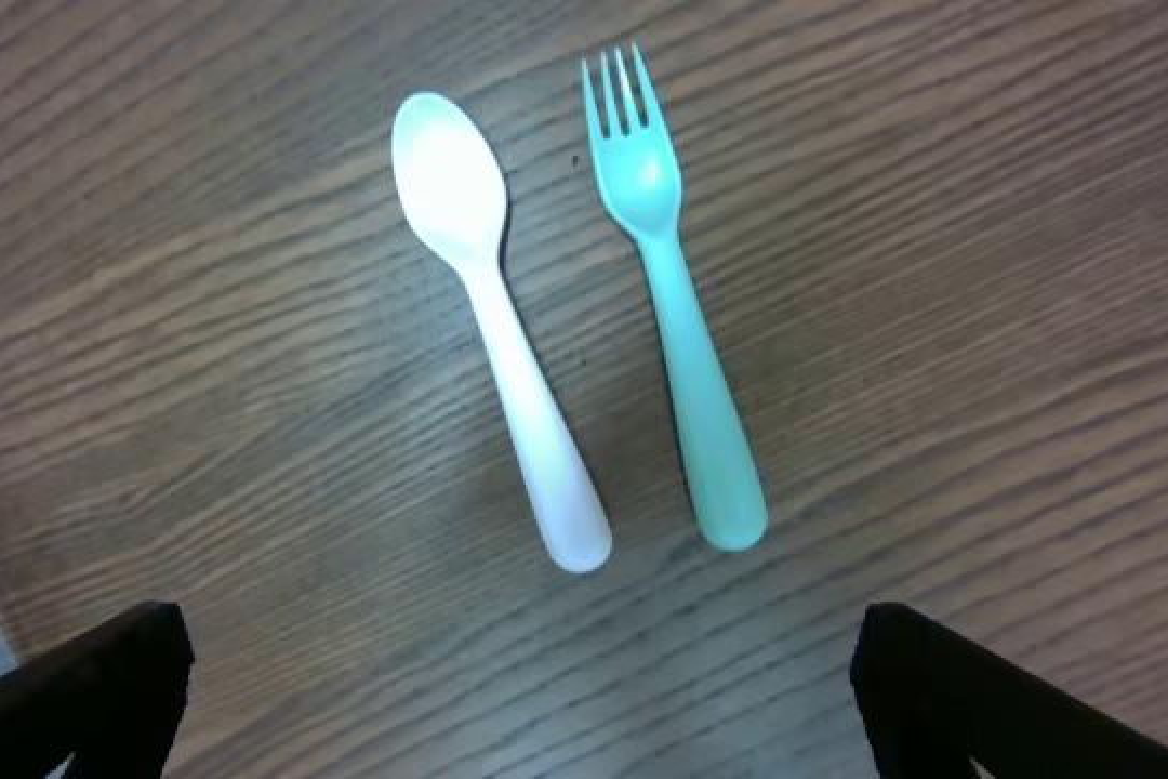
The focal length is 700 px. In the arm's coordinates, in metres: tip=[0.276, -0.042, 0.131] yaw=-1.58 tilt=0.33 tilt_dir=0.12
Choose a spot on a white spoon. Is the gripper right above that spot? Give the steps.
White spoon: pixel (453, 187)
Where the gripper would land: (530, 452)
Error right in the picture ≈ -0.025 m
Error up in the picture ≈ 0.084 m
Picture right, in the arm's axes = (cos(yaw), sin(yaw)) = (cos(-1.58), sin(-1.58)) = (-0.009, -1.000)
Picture up, in the arm's axes = (-sin(yaw), cos(yaw)) = (1.000, -0.009)
Move = error right × picture right + error up × picture up = -0.025 × (-0.009, -1.000) + 0.084 × (1.000, -0.009) = (0.084, 0.024) m
Target = tip + move = (0.276, -0.042) + (0.084, 0.024) = (0.360, -0.018) m
Length of the move = √(0.084² + 0.024²) = 0.087 m
Lined up (within 0.02 m)? 0.087 ≥ 0.02, so no
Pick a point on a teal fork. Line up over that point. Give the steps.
Teal fork: pixel (630, 150)
Where the gripper would land: (530, 452)
Error right in the picture ≈ 0.030 m
Error up in the picture ≈ 0.095 m
Picture right, in the arm's axes = (cos(yaw), sin(yaw)) = (cos(-1.58), sin(-1.58)) = (-0.009, -1.000)
Picture up, in the arm's axes = (-sin(yaw), cos(yaw)) = (1.000, -0.009)
Move = error right × picture right + error up × picture up = 0.030 × (-0.009, -1.000) + 0.095 × (1.000, -0.009) = (0.095, -0.031) m
Target = tip + move = (0.276, -0.042) + (0.095, -0.031) = (0.371, -0.073) m
Length of the move = √(0.095² + (-0.031)²) = 0.100 m
Lined up before moving (within 0.02 m)? 0.100 ≥ 0.02, so no
